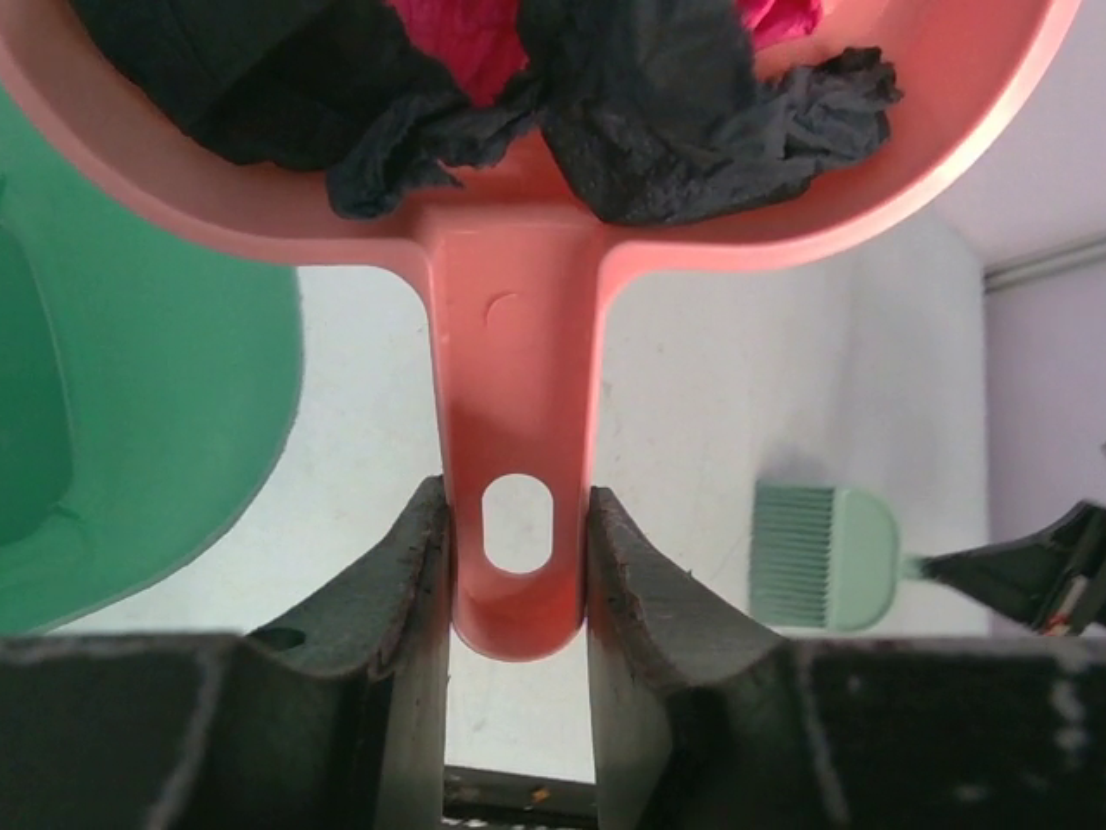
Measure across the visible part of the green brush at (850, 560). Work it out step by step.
True size: about 12.3 cm
Opposite edges: (750, 554), (909, 564)
Size in pixels = sqrt((909 - 750)^2 + (564 - 554)^2) = 159 px
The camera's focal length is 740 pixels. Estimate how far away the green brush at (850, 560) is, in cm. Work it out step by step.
Depth = focal length * true size / size in pixels = 740 * 12.3 / 159 = 57.2 cm
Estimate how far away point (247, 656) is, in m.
0.04
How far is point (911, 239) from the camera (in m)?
0.88
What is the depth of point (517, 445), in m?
0.12
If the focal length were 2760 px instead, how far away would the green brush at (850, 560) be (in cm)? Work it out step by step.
Depth = focal length * true size / size in pixels = 2760 * 12.3 / 159 = 213.5 cm
